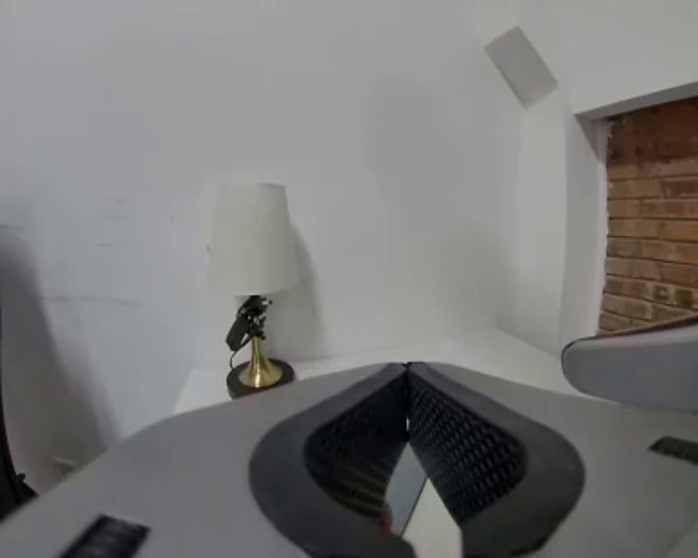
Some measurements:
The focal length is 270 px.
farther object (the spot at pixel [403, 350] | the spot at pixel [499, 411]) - the spot at pixel [403, 350]
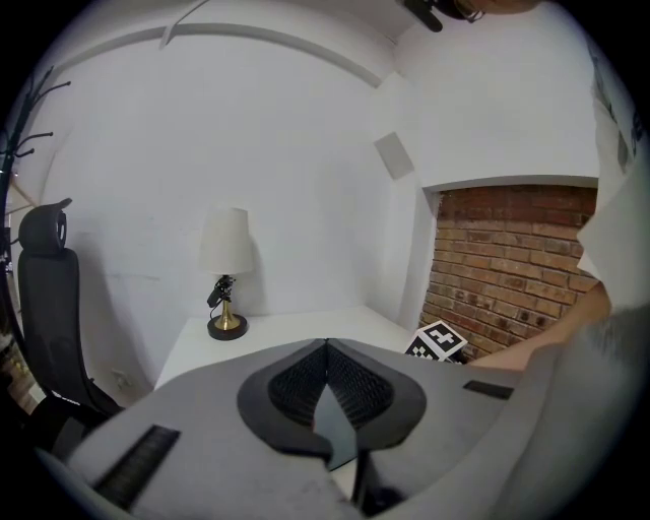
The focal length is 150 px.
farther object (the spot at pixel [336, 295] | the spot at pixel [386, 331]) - the spot at pixel [336, 295]
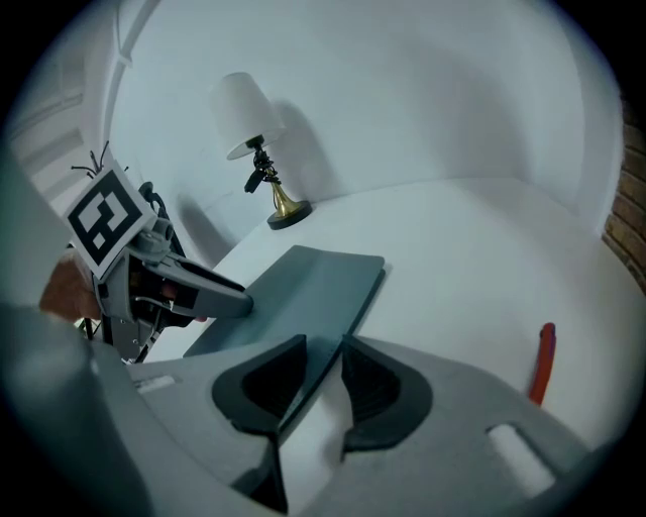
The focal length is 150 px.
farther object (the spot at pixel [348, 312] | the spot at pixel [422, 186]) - the spot at pixel [422, 186]
